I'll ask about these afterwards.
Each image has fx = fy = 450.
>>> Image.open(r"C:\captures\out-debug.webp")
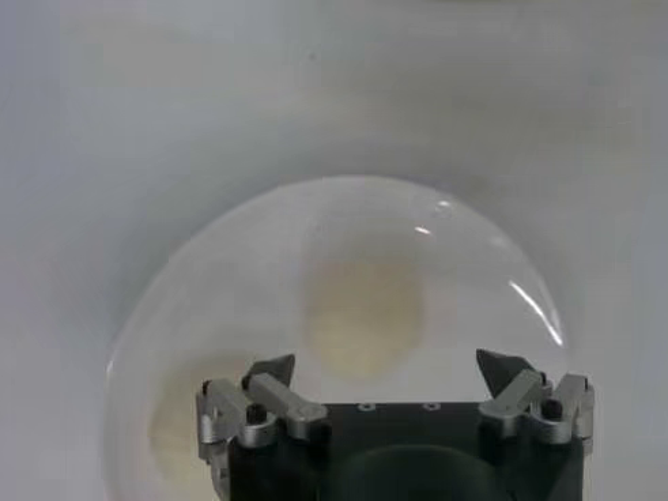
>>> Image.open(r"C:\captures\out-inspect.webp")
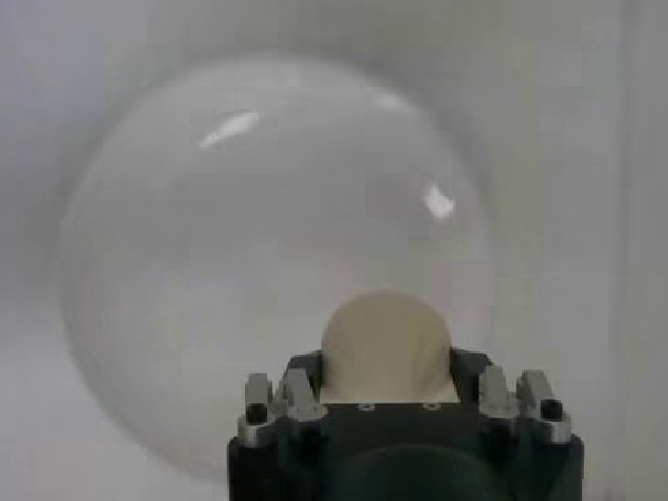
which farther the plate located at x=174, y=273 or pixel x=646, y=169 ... Pixel x=646, y=169.
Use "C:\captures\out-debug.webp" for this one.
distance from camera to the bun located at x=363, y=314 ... 302 mm.
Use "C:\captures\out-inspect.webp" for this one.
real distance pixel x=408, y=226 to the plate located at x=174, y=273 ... 179 mm.
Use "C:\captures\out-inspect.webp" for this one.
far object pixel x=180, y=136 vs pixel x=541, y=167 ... Pixel x=541, y=167.
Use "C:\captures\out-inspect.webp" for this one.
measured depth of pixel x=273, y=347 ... 344 mm.
